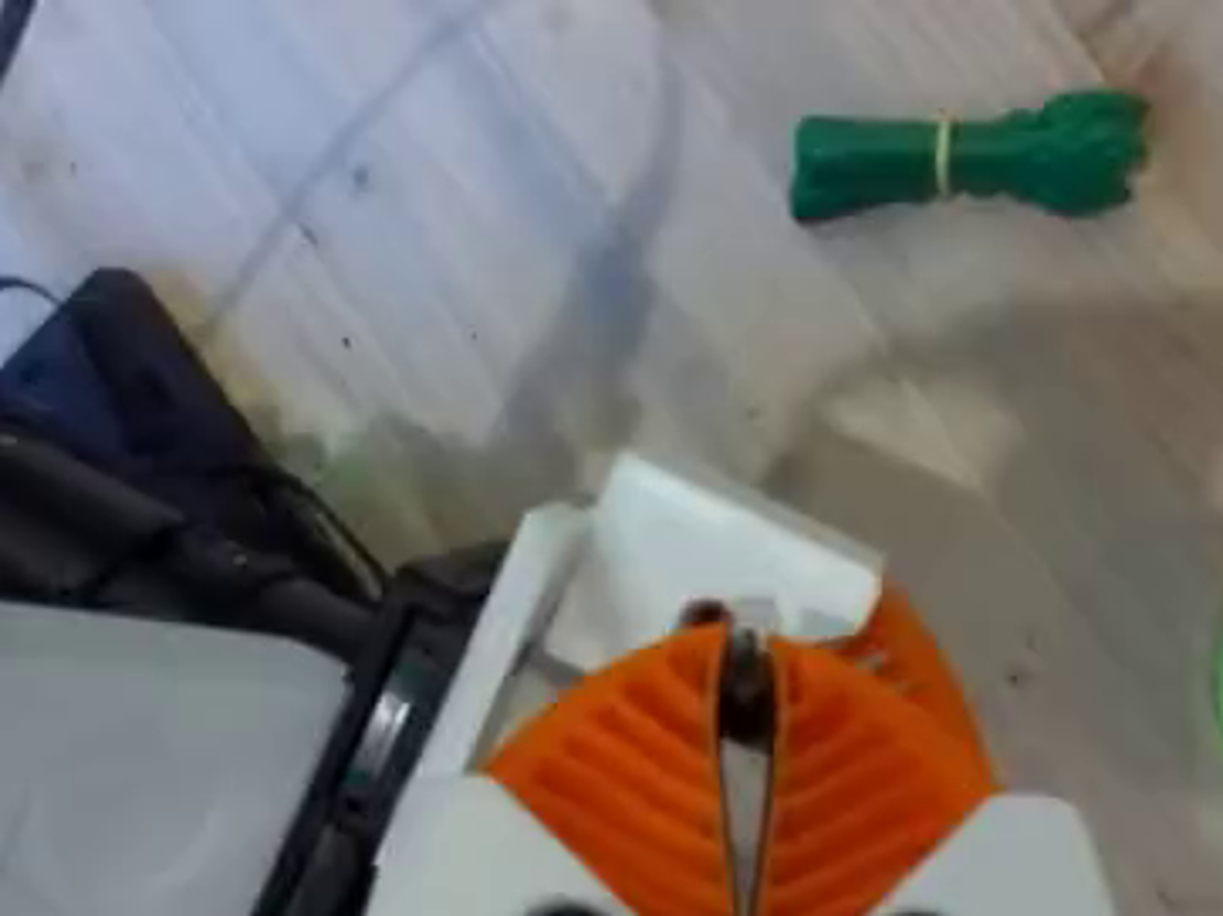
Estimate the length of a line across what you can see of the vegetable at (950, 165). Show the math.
Actual size ≈ 9.6 cm
Endpoints: (789, 182), (1145, 146)
Size in the image = √((1145 − 789)² + (182 − 146)²) = 358 px
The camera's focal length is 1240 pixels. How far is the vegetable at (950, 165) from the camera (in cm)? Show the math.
Depth = focal length × actual size ÷ size in the image = 1240 × 9.6 ÷ 358 = 33.3 cm
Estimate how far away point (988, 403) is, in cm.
37.1
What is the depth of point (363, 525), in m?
0.432
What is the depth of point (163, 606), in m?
0.236
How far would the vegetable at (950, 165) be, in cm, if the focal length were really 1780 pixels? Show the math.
Depth = focal length × actual size ÷ size in the image = 1780 × 9.6 ÷ 358 = 47.7 cm
